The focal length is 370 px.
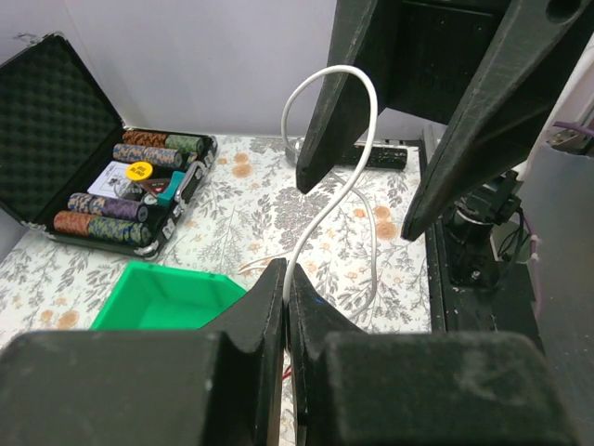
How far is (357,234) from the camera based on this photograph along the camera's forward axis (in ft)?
1.99

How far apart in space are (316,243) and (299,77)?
1.141ft

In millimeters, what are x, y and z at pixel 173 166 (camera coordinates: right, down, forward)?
(-226, -115, 705)

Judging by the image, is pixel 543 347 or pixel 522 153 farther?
pixel 543 347

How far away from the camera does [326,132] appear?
138 mm

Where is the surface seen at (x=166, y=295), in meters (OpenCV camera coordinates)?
(-0.181, 0.102, 0.535)

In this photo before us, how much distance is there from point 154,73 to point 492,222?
71.8 centimetres

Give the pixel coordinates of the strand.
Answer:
[338, 197]

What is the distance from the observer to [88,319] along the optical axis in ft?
1.75

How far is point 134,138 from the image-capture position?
74.8 cm

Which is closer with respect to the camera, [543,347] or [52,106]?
[543,347]

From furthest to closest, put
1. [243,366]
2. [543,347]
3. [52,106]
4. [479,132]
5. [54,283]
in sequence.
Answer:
[52,106], [54,283], [543,347], [479,132], [243,366]

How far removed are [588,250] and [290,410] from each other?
0.68m

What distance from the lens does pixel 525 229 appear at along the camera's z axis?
0.59m

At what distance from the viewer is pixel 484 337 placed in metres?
0.03

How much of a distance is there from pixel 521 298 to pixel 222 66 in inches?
26.38

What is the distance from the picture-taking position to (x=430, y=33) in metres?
0.15

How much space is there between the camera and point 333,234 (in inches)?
24.00
